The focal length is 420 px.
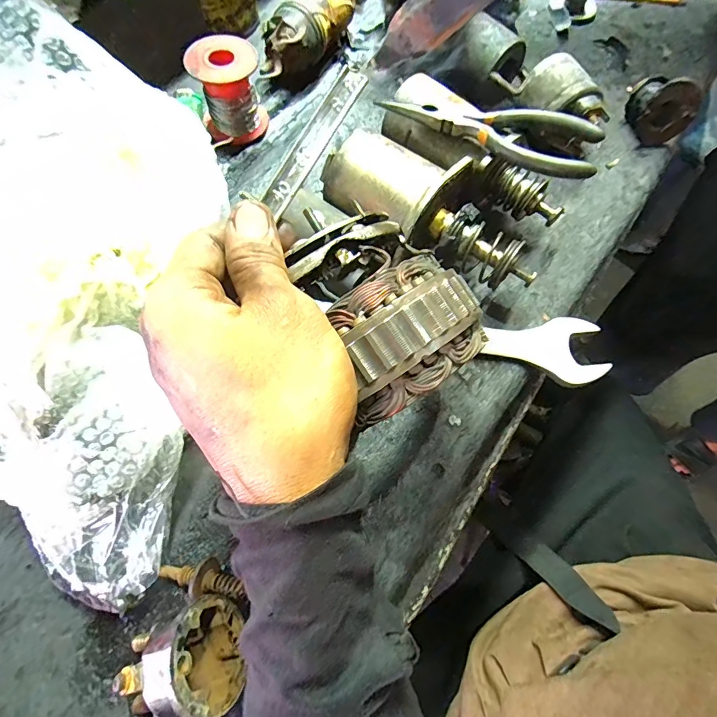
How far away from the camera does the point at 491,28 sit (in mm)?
353

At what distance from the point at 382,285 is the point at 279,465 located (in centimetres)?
8.9

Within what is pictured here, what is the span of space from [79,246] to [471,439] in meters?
0.257

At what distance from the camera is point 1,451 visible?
0.231 metres

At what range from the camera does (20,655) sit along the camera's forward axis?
21.1 centimetres

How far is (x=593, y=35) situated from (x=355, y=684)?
57.6 cm

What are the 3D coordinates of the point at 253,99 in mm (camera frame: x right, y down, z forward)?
(-86, -212, 344)

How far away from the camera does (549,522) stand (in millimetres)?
516

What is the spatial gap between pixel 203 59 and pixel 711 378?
1442 mm

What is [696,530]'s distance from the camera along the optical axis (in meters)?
0.483

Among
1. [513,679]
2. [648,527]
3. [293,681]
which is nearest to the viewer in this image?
[293,681]

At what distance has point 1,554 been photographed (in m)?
0.232

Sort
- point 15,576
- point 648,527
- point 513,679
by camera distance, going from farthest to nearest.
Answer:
point 648,527 → point 513,679 → point 15,576

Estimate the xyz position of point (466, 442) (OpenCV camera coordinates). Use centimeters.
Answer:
(6.8, 5.3, 26.4)

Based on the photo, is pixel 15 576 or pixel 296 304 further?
pixel 15 576

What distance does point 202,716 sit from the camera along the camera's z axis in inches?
7.04

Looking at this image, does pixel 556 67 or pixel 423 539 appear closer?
pixel 423 539

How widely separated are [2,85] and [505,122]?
0.301 m

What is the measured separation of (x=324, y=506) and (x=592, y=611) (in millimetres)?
391

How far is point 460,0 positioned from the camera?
0.553ft

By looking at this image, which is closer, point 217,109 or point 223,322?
point 223,322

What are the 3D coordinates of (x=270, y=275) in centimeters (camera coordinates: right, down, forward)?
(-3.5, -3.3, 16.7)

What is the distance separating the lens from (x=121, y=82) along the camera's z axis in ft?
0.785
